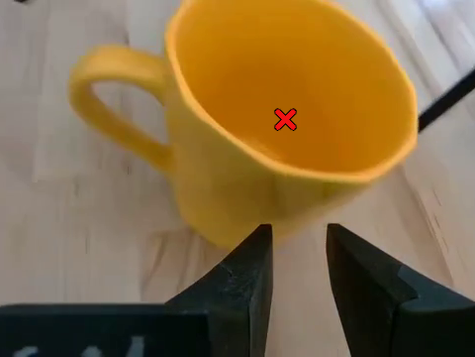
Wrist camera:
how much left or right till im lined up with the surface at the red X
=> 0.4 cm left
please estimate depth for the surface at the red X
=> 16.4 cm
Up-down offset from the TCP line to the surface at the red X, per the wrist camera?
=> 2.7 cm up
